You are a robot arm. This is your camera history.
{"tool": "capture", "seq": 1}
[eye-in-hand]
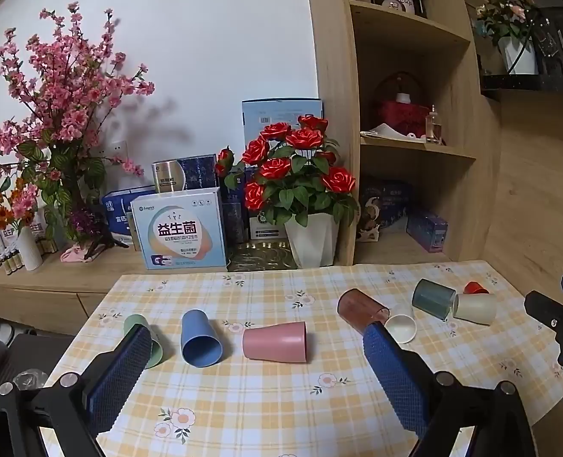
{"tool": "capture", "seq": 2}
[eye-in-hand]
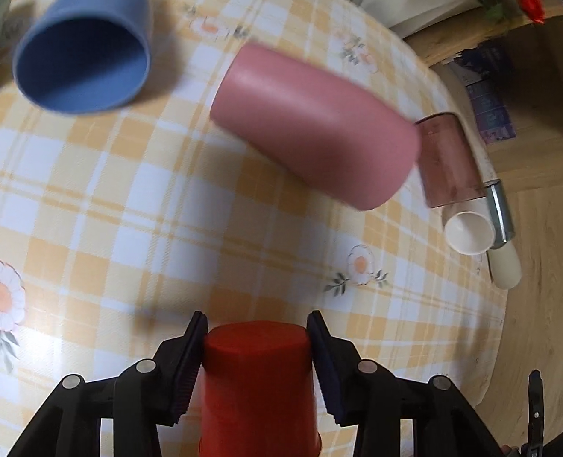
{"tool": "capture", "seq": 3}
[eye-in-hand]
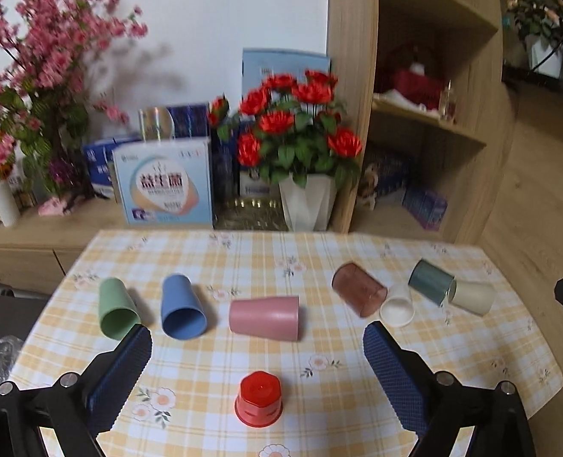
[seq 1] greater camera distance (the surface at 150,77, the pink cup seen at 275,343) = The surface at 150,77.
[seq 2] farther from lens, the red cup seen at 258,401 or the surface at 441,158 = The surface at 441,158.
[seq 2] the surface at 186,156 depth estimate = 5.4 inches.
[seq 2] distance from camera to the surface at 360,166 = 5.0 inches.
